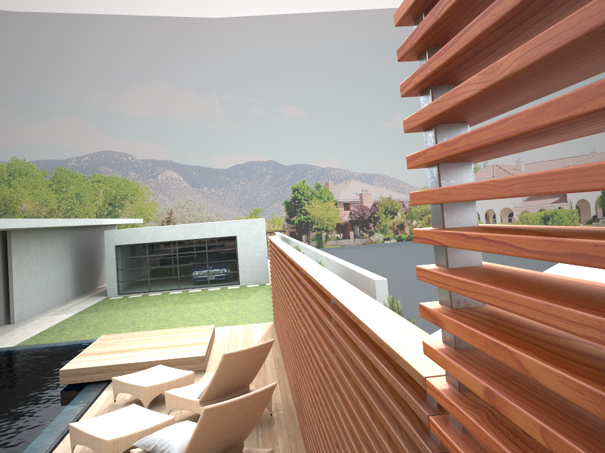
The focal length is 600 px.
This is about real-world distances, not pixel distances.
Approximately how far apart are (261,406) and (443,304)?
12.5 ft

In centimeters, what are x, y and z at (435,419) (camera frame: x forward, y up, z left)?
(138, -43, -30)

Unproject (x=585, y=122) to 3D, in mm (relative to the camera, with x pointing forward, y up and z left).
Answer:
(727, 128, -349)

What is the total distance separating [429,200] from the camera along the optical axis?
125 cm

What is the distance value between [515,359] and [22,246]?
2166 cm

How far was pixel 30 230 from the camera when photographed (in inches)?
827

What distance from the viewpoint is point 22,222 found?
16.3 m

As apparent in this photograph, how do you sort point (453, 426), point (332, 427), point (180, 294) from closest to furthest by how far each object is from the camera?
point (453, 426), point (332, 427), point (180, 294)

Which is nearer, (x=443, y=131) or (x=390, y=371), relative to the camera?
(x=443, y=131)

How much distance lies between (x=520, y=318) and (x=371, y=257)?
133 feet

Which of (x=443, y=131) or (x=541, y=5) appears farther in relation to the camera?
(x=443, y=131)

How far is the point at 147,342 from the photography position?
9.99 metres

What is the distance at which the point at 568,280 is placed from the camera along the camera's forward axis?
970 mm

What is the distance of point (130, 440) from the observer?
560cm

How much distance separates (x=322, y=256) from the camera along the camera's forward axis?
15005 mm

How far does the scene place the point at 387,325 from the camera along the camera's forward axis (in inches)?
80.8

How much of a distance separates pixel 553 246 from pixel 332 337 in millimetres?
2487

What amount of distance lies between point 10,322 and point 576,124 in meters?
21.7

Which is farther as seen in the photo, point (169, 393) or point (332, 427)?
point (169, 393)

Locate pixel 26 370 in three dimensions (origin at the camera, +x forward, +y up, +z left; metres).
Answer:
(9.76, -2.28, 4.39)

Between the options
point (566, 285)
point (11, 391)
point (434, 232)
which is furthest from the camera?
point (11, 391)

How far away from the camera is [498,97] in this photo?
3.27ft

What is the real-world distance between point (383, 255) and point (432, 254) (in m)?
3.93
